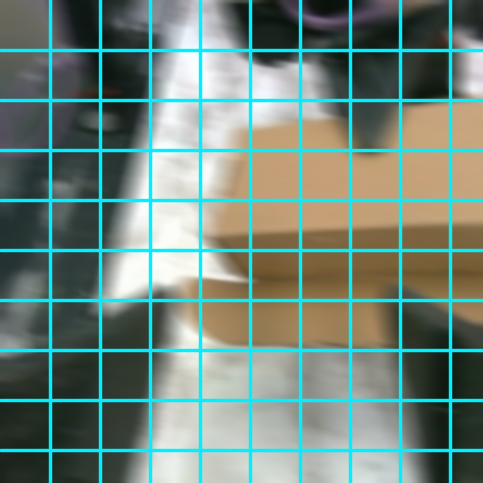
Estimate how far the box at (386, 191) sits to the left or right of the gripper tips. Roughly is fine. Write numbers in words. six centimetres to the right
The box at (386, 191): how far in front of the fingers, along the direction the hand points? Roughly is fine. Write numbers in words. seven centimetres
